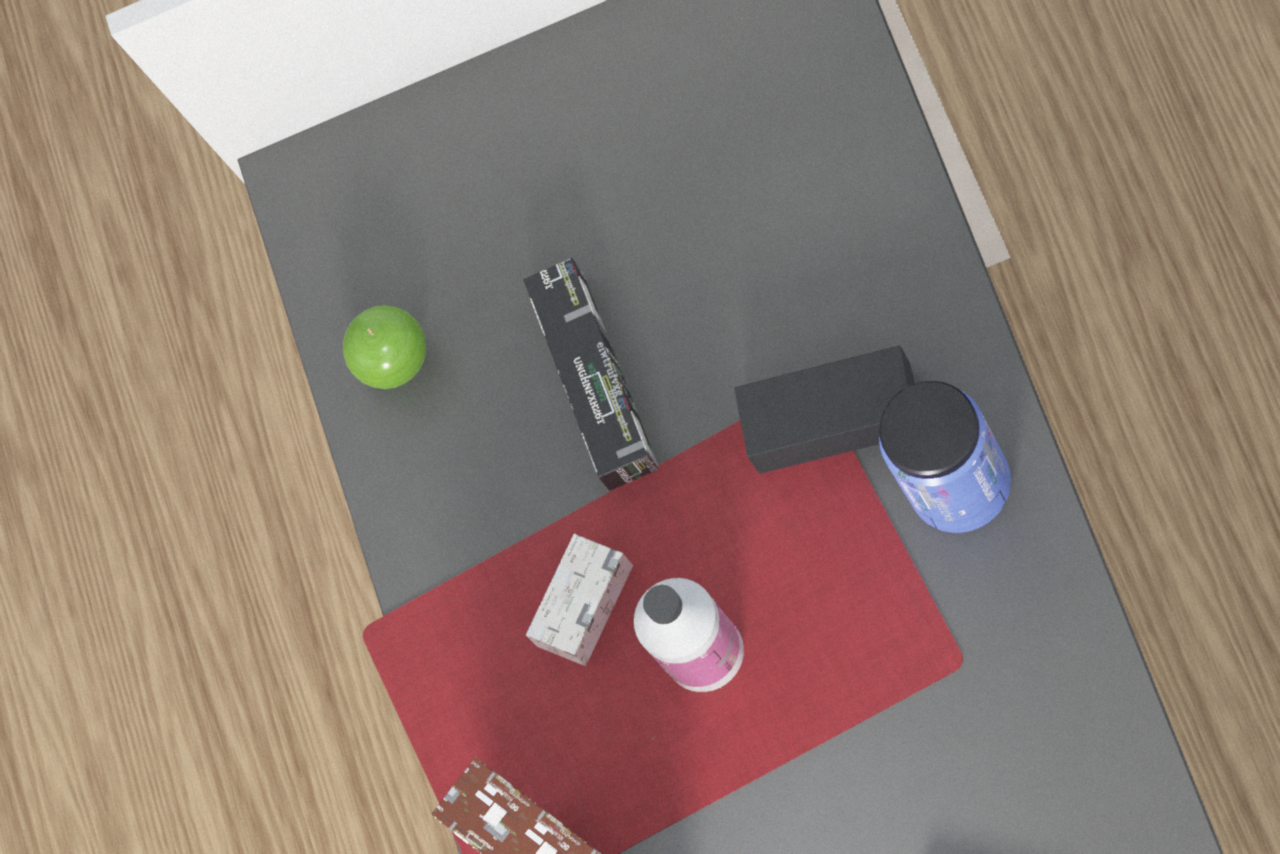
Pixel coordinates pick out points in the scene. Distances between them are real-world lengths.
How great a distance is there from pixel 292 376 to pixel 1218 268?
1058mm

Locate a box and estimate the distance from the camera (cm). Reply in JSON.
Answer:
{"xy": [820, 409], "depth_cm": 328.1}

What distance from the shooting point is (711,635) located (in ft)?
10.444

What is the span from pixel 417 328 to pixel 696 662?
1.387ft

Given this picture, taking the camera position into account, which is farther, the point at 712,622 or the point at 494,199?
the point at 494,199

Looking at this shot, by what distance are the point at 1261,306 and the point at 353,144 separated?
1151 mm

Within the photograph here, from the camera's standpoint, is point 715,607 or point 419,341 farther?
point 419,341

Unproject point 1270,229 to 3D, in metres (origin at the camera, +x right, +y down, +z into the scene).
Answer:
(0.683, -0.214, 4.229)

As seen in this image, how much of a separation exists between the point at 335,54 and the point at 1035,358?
1.091 m

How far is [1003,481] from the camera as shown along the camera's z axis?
10.610 feet

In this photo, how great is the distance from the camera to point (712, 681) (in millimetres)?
3254

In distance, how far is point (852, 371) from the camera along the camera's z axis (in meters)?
3.285

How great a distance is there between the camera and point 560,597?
3.296 m

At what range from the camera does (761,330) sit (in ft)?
11.063

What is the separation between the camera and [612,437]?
10.927 ft

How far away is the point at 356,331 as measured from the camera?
11.148 feet

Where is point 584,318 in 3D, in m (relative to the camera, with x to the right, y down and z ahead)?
(-0.048, -0.094, 3.374)
